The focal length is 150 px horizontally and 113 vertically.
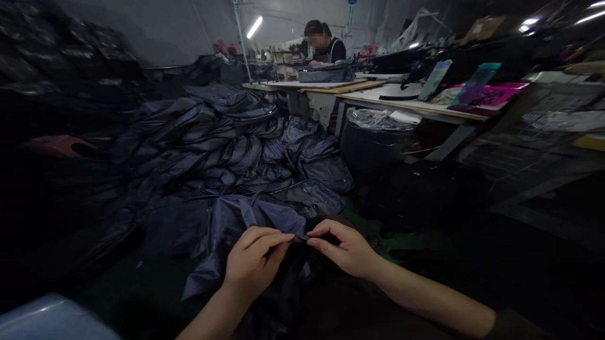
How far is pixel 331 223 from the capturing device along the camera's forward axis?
23.9cm

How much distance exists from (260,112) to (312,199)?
3.216 ft

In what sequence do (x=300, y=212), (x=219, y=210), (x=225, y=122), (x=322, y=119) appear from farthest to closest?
(x=322, y=119) > (x=225, y=122) > (x=300, y=212) > (x=219, y=210)

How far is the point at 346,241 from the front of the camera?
0.221m

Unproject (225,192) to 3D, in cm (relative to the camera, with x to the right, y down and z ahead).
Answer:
(-51.2, 17.3, 93.5)

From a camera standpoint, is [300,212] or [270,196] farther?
[300,212]

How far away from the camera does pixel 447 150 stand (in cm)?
79.2

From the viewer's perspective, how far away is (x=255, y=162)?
1110mm

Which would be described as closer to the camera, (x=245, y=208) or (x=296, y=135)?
(x=245, y=208)

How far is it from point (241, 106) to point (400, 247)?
166.6 cm

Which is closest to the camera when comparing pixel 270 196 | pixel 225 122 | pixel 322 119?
pixel 270 196

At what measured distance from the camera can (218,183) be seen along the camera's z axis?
111.2cm

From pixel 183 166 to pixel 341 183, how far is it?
3.756ft

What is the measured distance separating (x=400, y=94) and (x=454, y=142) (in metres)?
0.548

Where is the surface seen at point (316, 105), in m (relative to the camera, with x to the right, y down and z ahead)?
(0.084, -0.726, 1.235)

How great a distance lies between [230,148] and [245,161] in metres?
0.186

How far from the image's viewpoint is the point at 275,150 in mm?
1227

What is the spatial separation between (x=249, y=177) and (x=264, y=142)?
424 millimetres

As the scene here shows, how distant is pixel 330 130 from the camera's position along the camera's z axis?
4.420 ft

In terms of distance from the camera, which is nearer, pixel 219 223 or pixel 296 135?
pixel 219 223

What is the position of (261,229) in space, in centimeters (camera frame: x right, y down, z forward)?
(-6.6, 11.0, 21.6)

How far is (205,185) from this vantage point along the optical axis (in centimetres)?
109.0

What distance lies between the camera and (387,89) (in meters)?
1.074
